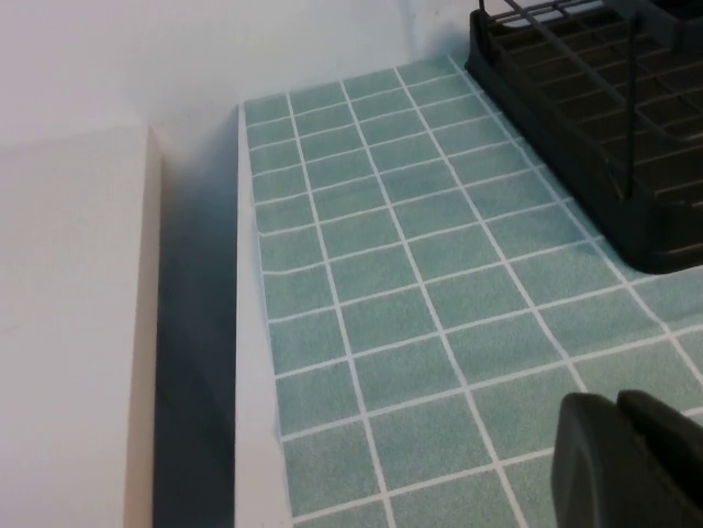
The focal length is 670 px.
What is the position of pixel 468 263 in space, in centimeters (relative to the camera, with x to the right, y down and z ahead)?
(7.2, -0.5, 42.3)

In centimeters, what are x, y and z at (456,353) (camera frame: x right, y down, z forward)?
(5.7, 4.6, 37.0)

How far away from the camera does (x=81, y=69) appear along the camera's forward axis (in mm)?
580

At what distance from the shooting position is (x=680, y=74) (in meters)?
0.53

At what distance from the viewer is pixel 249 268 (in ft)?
1.50

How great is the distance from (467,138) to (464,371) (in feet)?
0.79

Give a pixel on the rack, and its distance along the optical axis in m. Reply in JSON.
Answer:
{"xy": [594, 121], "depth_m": 0.492}

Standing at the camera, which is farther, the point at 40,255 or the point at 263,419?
the point at 40,255

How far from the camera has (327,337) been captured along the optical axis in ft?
1.30

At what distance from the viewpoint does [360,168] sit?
0.53 m

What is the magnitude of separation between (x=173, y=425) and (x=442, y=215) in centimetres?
54.2

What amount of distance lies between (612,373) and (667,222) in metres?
0.09

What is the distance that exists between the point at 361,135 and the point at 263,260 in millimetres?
165

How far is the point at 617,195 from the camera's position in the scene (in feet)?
1.31

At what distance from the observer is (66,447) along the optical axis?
0.37 metres

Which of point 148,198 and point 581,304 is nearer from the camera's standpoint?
point 581,304

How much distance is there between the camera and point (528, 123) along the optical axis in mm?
508
